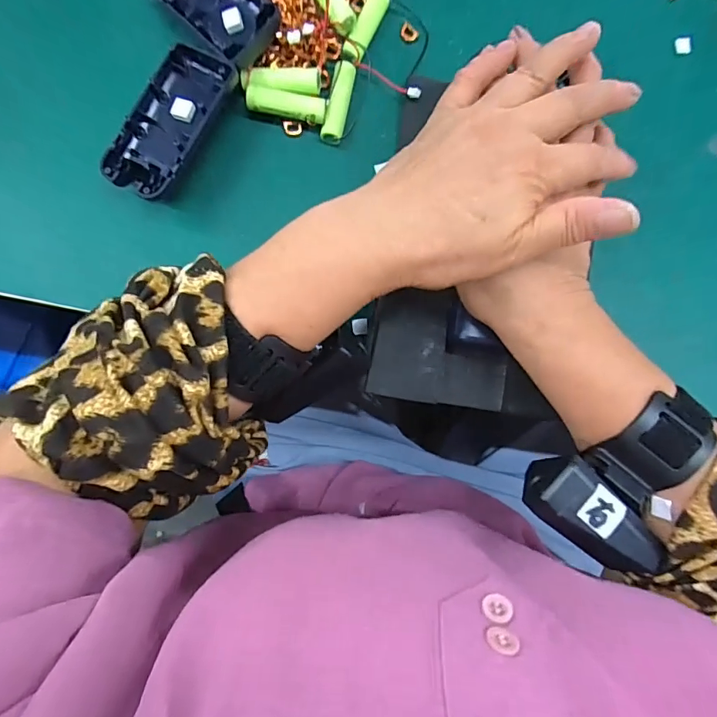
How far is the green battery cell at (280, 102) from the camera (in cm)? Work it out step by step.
Edges: (245, 97), (325, 113)
Actual span ≈ 5.3 cm
Span in pixels = sqrt((325 - 245)^2 + (113 - 97)^2) = 82 px
Focal length ≈ 460 px
Depth = focal length * actual span / span in pixels = 460 * 5.3 / 82 = 29.7 cm
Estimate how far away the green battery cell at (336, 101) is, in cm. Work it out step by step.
Edges: (348, 61), (329, 142)
Actual span ≈ 5.5 cm
Span in pixels = sqrt((348 - 329)^2 + (142 - 61)^2) = 83 px
Depth = focal length * actual span / span in pixels = 460 * 5.5 / 83 = 30.5 cm
